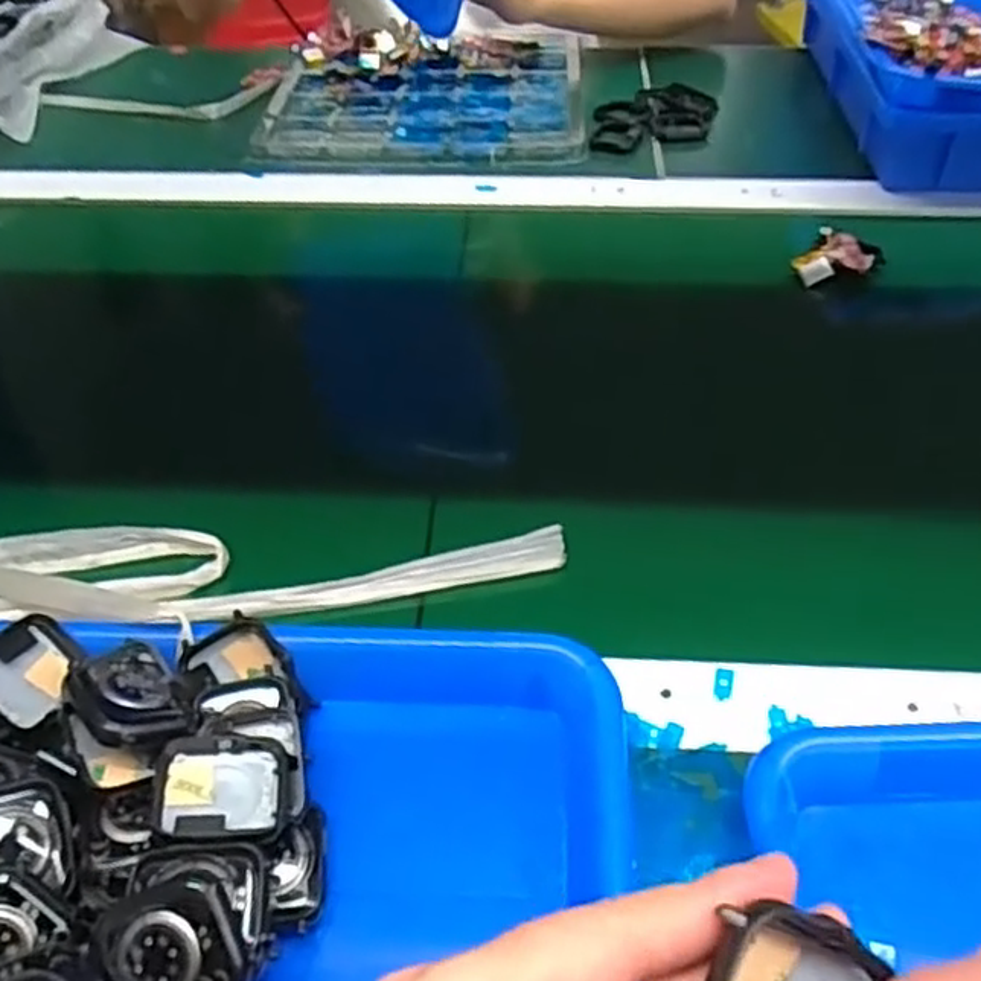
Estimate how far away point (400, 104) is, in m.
0.807
